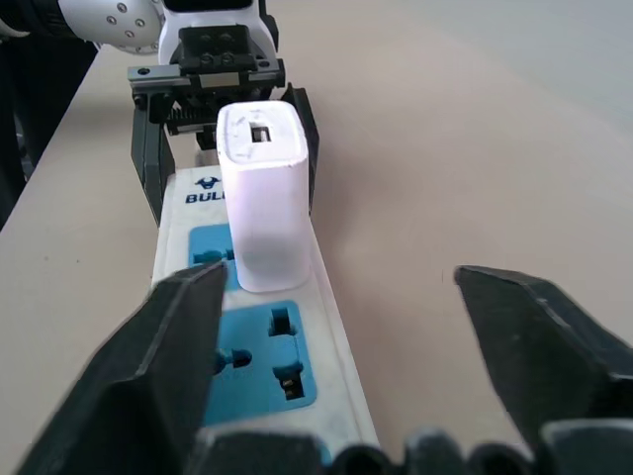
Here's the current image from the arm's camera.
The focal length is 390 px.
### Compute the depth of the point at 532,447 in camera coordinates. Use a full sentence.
Relative to the camera, the point at 532,447 sits at a depth of 71 mm.

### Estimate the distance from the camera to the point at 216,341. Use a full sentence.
Along the camera's viewing axis, the point at 216,341 is 91 mm out.

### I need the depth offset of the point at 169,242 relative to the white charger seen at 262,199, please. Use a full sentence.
Along the optical axis, the point at 169,242 is offset behind the white charger seen at 262,199 by 35 mm.

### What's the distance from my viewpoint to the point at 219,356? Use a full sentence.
The point at 219,356 has a depth from the camera of 103 mm.

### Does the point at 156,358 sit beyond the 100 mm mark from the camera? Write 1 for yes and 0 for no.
0

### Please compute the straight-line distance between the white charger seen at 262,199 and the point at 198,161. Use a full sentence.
The distance from the white charger seen at 262,199 to the point at 198,161 is 142 mm.

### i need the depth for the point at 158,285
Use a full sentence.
Looking through the camera, the point at 158,285 is about 77 mm away.

